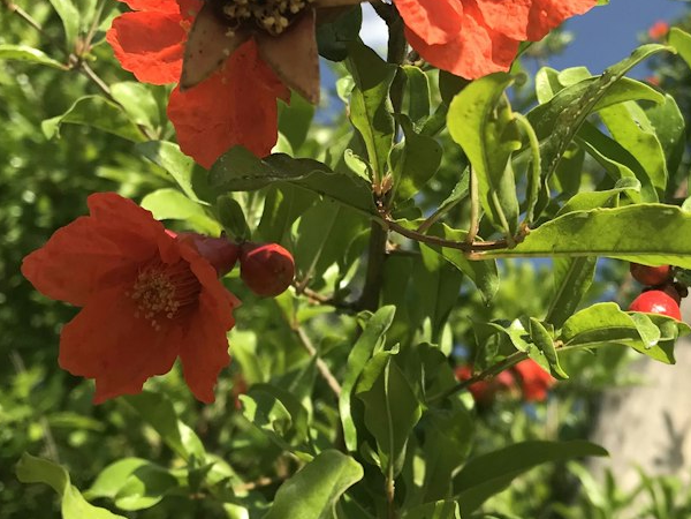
Prompt: To grasp the red flower petal at x=229, y=110, what opening width is needed? Give it in cm. Roughly is fine.
Response: 2

